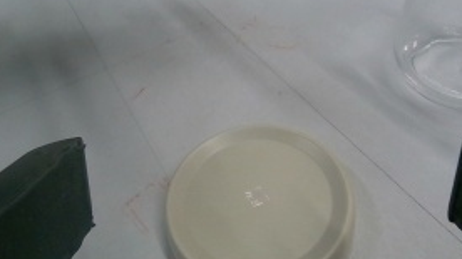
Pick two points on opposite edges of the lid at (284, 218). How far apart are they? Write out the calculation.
Real size ≈ 7.9 cm
Endpoints: (166, 218), (354, 218)
Apparent size = 354 - 166 = 188 px
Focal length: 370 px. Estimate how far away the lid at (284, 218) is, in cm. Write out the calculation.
Distance from the camera = focal length * real size / apparent size = 370 * 7.9 / 188 = 15.5 cm
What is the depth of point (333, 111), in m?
0.211
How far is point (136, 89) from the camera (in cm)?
24.1
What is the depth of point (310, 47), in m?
0.252
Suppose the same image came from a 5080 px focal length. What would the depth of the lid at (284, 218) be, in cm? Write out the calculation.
Distance from the camera = focal length * real size / apparent size = 5080 * 7.9 / 188 = 213.5 cm
